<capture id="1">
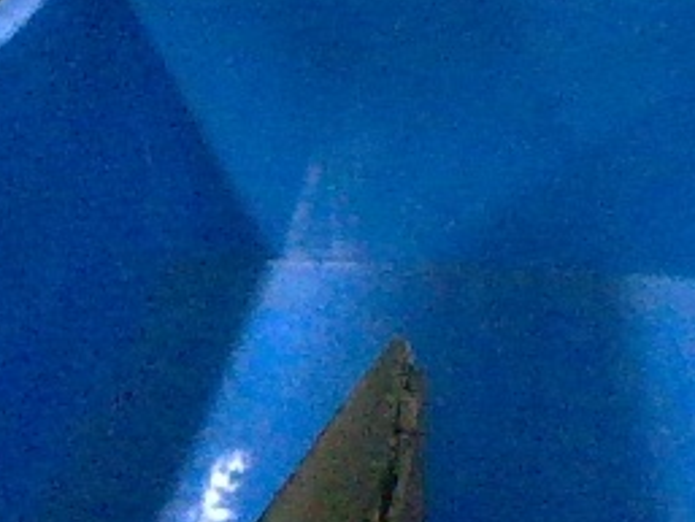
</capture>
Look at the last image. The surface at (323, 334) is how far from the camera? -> 52.7 centimetres
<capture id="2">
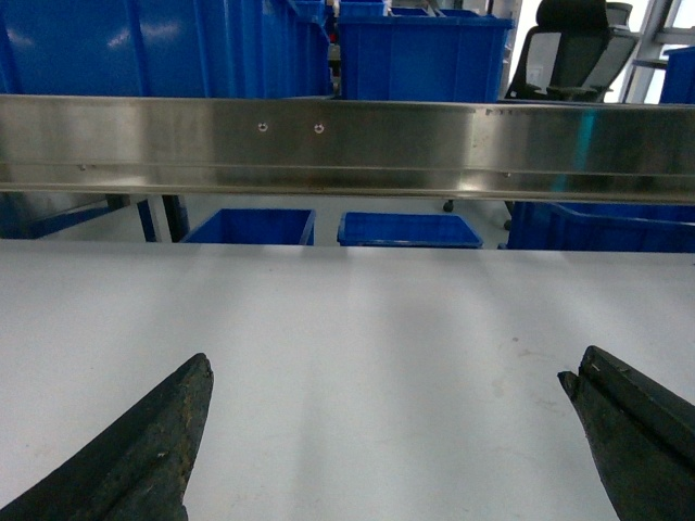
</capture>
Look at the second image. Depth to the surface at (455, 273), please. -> 50.9 centimetres
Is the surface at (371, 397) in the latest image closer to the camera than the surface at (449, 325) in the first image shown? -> yes
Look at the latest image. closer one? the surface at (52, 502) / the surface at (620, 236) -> the surface at (52, 502)
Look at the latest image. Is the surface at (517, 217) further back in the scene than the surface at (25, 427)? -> yes
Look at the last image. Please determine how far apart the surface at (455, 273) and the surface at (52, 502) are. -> 47.5 centimetres
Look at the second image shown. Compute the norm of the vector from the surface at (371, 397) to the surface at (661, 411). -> 28.3 centimetres
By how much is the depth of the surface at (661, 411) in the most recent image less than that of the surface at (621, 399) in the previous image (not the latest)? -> 40.0 centimetres
